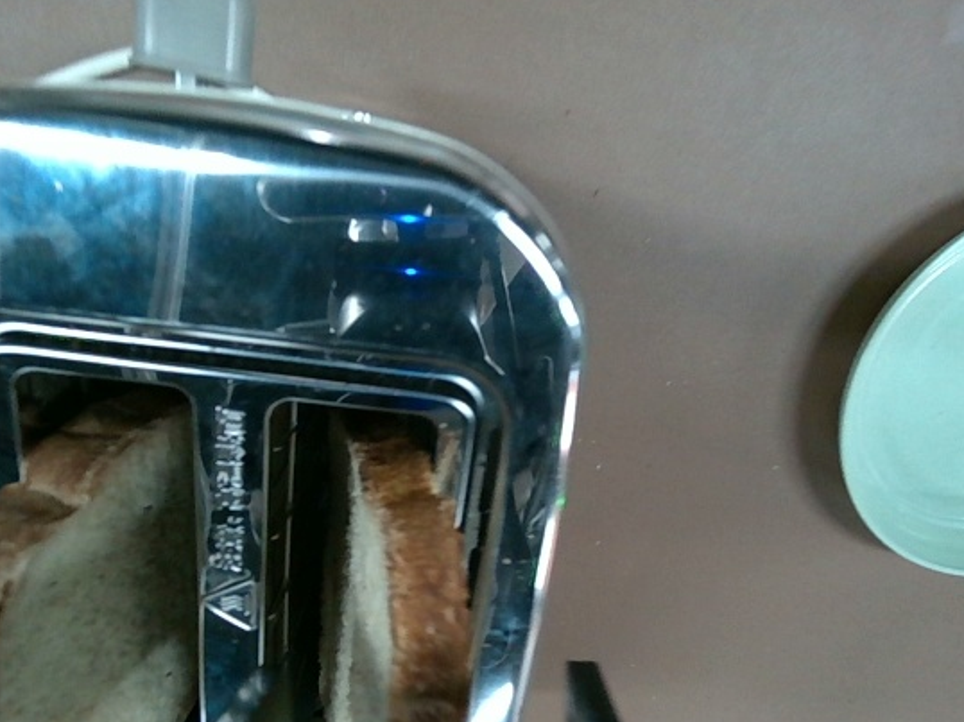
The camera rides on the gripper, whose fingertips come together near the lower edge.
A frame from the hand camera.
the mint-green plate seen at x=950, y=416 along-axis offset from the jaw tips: 0.19 metres
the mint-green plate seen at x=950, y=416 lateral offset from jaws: 0.25 metres right
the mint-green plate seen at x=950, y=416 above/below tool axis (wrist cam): 0.05 metres up
